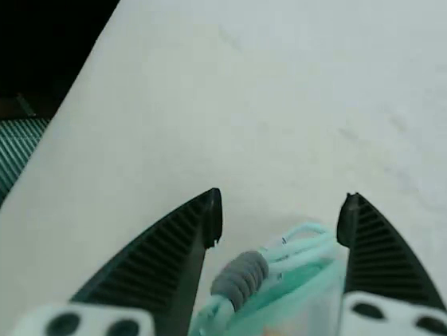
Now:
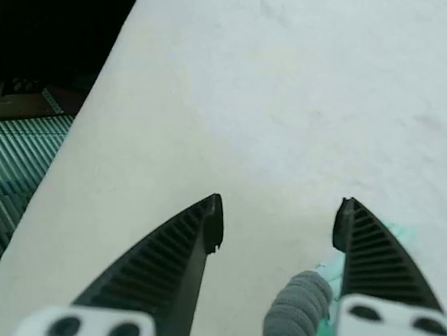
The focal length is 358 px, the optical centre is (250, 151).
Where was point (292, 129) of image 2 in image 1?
[241, 144]
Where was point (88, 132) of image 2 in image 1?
[61, 142]
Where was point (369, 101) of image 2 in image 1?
[302, 123]
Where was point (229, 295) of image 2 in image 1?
hidden
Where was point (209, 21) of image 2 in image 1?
[174, 49]
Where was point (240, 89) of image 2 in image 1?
[199, 109]
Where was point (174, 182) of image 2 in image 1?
[140, 189]
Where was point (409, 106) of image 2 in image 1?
[333, 128]
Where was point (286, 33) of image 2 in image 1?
[237, 64]
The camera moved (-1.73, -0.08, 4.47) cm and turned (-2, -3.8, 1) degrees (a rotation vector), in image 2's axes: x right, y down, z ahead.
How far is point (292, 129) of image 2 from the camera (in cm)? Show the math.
Match in image 1: (241, 144)
Lens distortion: small
Without the rotation = (241, 144) rotated by (2, 3.8, -1) degrees = (265, 131)
Disparity in x = 265 - 292 = -27 px
Pixels from centre = 265 - 250 = 15 px
Depth = (focal length · move right - pixels from centre · move ahead) / disparity = (358 · (-1.73) - 15 · 4.47) / (-27) = (-619.34 - 67.05) / (-27) = -686.39 / (-27) = 25.4 cm
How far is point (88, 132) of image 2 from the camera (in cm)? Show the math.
Match in image 1: (61, 142)
Lens distortion: small
Without the rotation = (61, 142) rotated by (2, 3.8, -1) degrees = (90, 133)
Disparity in x = 90 - 88 = 2 px, too small to triangulate
Depth by eye ≈ 35.5 cm
